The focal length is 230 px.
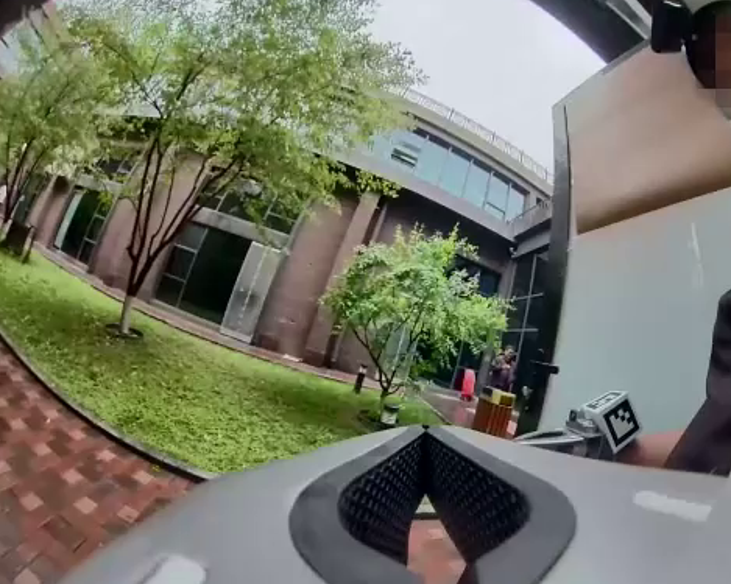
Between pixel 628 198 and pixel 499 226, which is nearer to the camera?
pixel 628 198

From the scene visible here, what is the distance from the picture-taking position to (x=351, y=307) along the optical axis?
2928mm

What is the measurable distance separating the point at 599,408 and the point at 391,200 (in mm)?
7671

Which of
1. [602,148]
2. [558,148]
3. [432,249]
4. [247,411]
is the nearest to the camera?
[602,148]

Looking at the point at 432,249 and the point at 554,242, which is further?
the point at 432,249

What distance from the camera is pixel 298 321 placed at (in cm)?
637.6

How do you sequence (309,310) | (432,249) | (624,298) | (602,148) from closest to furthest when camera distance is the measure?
(624,298) < (602,148) < (432,249) < (309,310)

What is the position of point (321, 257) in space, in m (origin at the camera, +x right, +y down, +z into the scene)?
(-1.224, -0.959, 6.733)

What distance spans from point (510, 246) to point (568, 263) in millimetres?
7865

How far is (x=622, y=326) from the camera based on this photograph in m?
0.353

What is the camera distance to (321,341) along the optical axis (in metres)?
6.208

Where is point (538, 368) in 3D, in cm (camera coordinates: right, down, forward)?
(50.5, 22.2, 54.9)

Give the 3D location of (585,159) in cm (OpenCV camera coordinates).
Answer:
(76.2, -52.8, 57.9)

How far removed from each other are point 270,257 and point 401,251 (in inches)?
174.91

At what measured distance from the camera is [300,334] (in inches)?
248.79

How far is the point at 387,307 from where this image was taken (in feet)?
8.917

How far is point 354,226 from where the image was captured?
22.275 ft

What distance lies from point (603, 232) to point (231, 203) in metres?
8.218

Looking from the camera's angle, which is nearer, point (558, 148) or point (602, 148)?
point (602, 148)

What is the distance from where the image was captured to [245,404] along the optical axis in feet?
7.773

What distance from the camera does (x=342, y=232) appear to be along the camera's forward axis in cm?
691.4

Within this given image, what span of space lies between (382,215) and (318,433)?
6.245 metres

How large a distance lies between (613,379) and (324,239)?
6.949 metres
